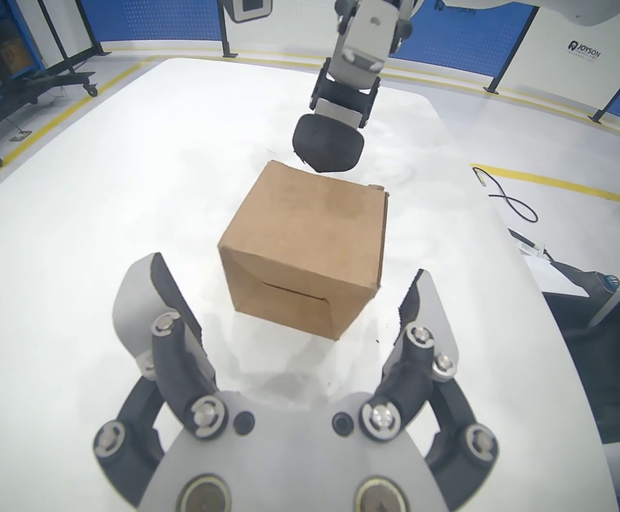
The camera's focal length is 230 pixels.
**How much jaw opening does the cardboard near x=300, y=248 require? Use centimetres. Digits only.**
8.0

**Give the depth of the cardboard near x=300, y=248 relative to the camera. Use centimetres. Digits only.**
11.6

